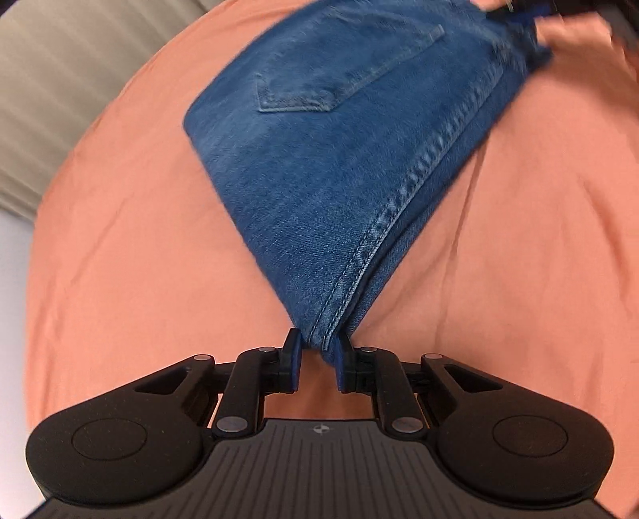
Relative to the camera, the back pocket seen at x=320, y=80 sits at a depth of eighteen centimetres.
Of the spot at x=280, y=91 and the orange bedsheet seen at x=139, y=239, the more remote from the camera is the orange bedsheet seen at x=139, y=239.
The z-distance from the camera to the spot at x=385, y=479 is four centimetres.
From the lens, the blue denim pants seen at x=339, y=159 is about sixteen centimetres away.
